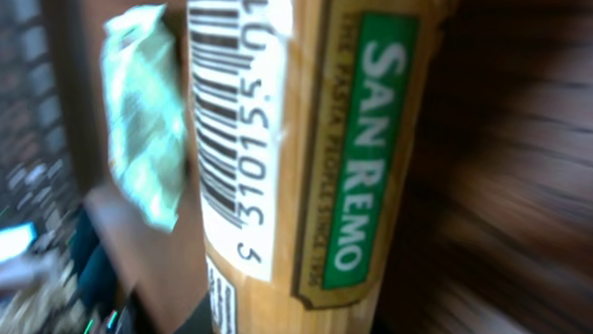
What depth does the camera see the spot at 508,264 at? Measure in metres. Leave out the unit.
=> 0.081
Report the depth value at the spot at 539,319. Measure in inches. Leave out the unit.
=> 3.1
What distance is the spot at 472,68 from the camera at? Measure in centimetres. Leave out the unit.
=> 7.7
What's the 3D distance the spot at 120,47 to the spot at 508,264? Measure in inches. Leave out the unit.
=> 7.6
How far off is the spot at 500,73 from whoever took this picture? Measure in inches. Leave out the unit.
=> 2.9
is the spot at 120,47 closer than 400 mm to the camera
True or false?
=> True.
